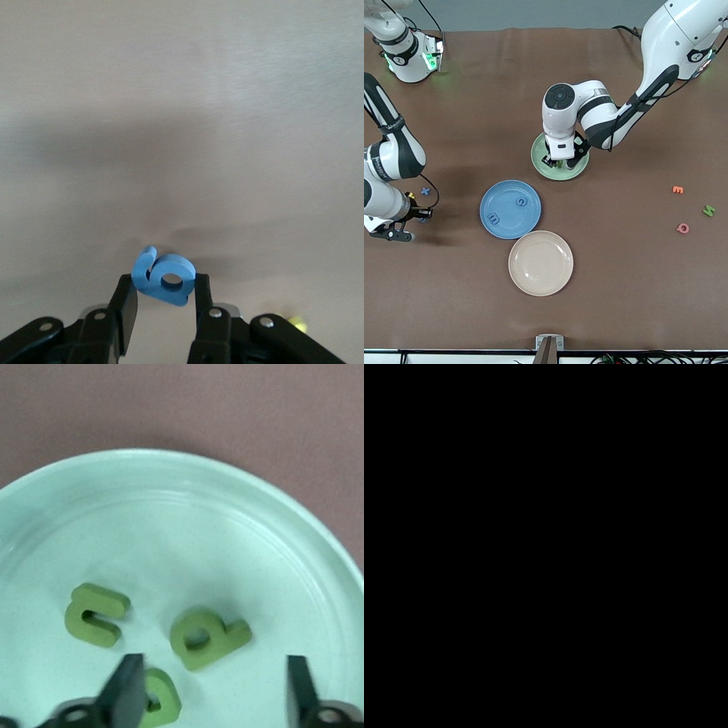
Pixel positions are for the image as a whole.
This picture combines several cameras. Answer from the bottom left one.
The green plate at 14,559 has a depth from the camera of 185 mm.
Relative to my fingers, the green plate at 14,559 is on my left.
